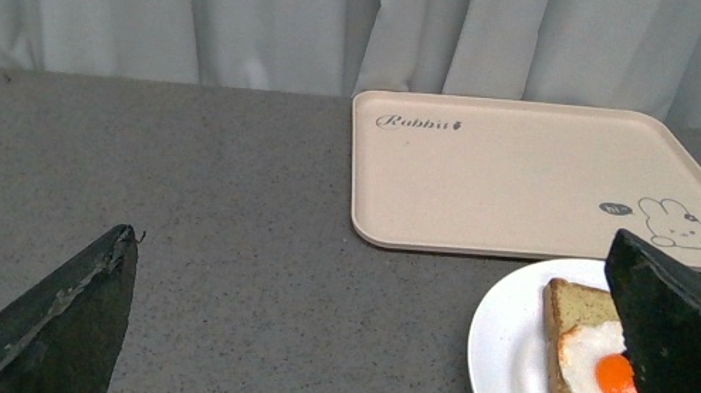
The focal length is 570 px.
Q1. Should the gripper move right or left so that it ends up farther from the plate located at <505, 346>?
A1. Left

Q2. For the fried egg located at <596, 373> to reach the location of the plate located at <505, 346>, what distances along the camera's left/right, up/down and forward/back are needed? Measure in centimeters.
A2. 4.8 centimeters to the left, 0.7 centimeters up, 2.9 centimeters forward

